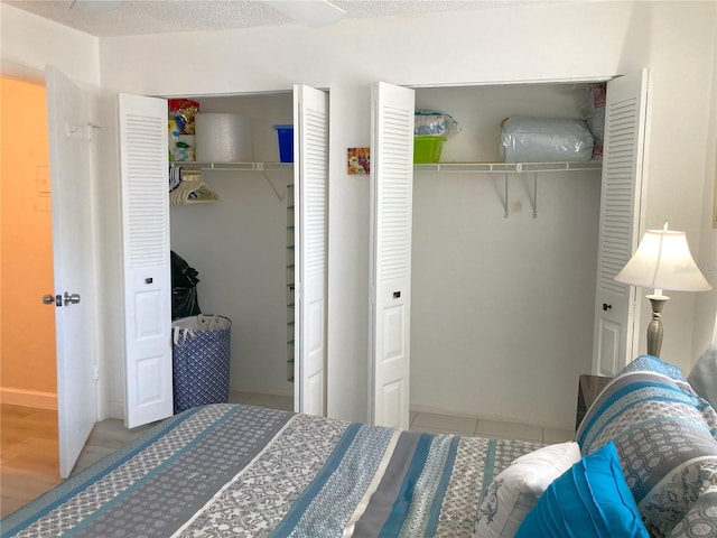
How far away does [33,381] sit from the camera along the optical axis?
451 centimetres

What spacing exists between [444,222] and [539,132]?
845 millimetres

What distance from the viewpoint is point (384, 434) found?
2.26 meters

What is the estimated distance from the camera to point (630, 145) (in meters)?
3.03

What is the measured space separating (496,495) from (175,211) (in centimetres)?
390

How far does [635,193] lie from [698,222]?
1.26 ft

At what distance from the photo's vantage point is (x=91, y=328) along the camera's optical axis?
12.9 ft

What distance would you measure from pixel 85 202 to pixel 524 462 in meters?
3.33

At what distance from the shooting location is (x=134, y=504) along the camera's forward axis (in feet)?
5.57

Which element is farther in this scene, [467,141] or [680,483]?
[467,141]

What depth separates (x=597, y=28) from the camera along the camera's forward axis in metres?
3.14

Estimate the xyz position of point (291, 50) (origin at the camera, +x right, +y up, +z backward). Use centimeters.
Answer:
(-39, 129, -366)

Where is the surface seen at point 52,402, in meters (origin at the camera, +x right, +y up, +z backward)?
(-2.21, -0.97, -4.46)

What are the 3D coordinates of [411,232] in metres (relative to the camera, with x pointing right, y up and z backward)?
(0.34, 0.23, -3.97)

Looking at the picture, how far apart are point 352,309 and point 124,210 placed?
5.01 feet

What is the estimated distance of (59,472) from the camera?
3.36 m

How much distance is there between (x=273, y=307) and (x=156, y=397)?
3.53ft

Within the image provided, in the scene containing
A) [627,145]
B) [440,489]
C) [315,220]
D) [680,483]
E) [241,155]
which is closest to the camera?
[680,483]

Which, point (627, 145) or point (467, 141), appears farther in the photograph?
point (467, 141)

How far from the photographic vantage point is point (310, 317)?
11.7 feet

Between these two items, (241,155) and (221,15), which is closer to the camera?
(221,15)

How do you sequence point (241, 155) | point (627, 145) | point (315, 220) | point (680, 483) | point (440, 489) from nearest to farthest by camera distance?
point (680, 483) < point (440, 489) < point (627, 145) < point (315, 220) < point (241, 155)

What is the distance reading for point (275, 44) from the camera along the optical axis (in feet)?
12.1
